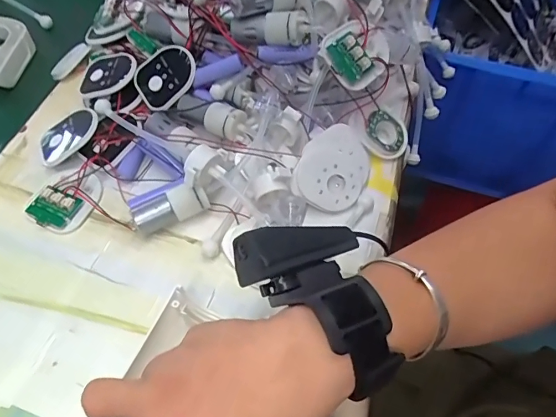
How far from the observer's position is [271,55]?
1.195ft

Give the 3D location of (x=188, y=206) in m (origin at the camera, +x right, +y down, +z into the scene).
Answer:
(-0.069, -0.001, 0.335)

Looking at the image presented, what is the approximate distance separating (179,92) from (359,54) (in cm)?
15.6

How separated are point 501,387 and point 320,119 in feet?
0.89

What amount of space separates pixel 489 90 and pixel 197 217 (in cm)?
39.0

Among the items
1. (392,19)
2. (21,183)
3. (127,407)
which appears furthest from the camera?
(392,19)

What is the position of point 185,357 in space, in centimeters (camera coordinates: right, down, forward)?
(-4.6, 7.4, 21.7)

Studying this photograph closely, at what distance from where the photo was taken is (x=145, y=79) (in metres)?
0.39

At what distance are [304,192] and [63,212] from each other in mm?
190

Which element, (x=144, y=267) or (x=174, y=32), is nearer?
(x=144, y=267)

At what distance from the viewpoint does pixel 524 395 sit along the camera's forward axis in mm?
335

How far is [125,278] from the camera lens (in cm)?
32.5

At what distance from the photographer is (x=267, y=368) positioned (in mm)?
203

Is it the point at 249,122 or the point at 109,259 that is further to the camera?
the point at 249,122

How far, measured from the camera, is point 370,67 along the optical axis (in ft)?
1.13

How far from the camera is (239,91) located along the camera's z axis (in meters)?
0.39

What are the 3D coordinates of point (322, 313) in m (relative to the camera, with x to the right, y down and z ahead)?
(0.021, 0.049, 0.205)

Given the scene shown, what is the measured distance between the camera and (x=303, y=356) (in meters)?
0.20

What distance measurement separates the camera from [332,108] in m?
0.40

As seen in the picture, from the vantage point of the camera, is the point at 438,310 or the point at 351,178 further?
the point at 351,178

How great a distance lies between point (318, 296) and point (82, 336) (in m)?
0.18

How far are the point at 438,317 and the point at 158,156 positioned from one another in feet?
0.82

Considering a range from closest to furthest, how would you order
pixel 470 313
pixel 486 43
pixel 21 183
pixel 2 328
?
pixel 470 313, pixel 2 328, pixel 21 183, pixel 486 43
